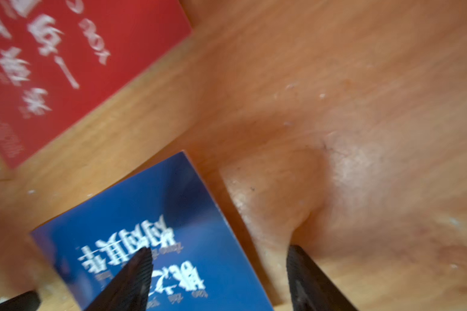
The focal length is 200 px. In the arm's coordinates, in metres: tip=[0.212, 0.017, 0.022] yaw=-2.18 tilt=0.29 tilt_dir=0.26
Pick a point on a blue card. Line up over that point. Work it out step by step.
Blue card: at (157, 211)
Spot straight below the gripper: (226, 243)
Error right in the picture ≈ -0.037 m
Error up in the picture ≈ 0.012 m
Picture right, in the arm's axes = (cos(yaw), sin(yaw)) = (cos(-2.18), sin(-2.18)) = (-0.572, -0.820)
Picture up, in the arm's axes = (-sin(yaw), cos(yaw)) = (0.820, -0.572)
Move = error right × picture right + error up × picture up = -0.037 × (-0.572, -0.820) + 0.012 × (0.820, -0.572) = (0.031, 0.023) m
Goal = tip + move = (0.212, 0.017) + (0.031, 0.023) = (0.243, 0.040) m
Distance to move = √(0.031² + 0.023²) = 0.039 m
Already lined up (within 0.02 m)? 0.039 ≥ 0.02, so no
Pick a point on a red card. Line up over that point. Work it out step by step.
Red card: at (48, 35)
Spot straight below the gripper: (226, 243)
Error right in the picture ≈ -0.085 m
Error up in the picture ≈ 0.093 m
Picture right, in the arm's axes = (cos(yaw), sin(yaw)) = (cos(-2.18), sin(-2.18)) = (-0.572, -0.820)
Picture up, in the arm's axes = (-sin(yaw), cos(yaw)) = (0.820, -0.572)
Move = error right × picture right + error up × picture up = -0.085 × (-0.572, -0.820) + 0.093 × (0.820, -0.572) = (0.125, 0.017) m
Goal = tip + move = (0.212, 0.017) + (0.125, 0.017) = (0.337, 0.034) m
Distance to move = √(0.125² + 0.017²) = 0.126 m
Already lined up (within 0.02 m)? 0.126 ≥ 0.02, so no
